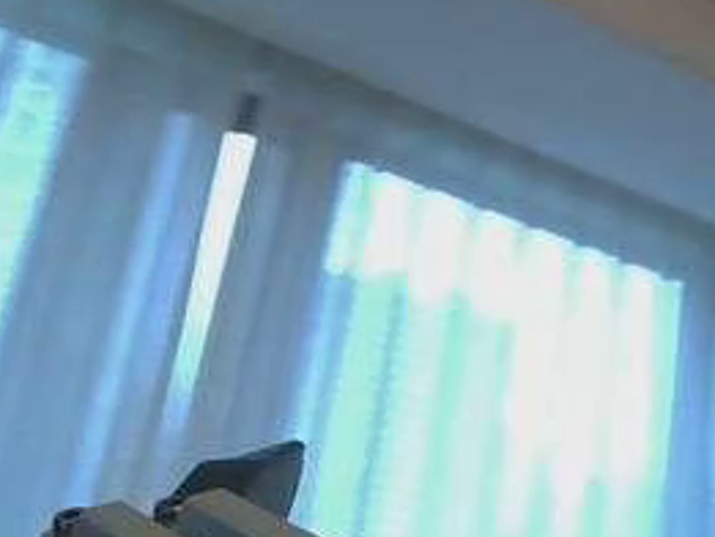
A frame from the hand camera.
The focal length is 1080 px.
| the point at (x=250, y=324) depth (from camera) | 8.9 feet |
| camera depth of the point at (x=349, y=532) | 8.6 feet |
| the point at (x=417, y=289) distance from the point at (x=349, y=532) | 2.2 feet |
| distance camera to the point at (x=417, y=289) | 9.7 feet |
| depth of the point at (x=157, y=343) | 8.5 feet |
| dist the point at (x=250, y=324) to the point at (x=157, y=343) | 0.8 feet |
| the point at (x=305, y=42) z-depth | 8.3 feet |
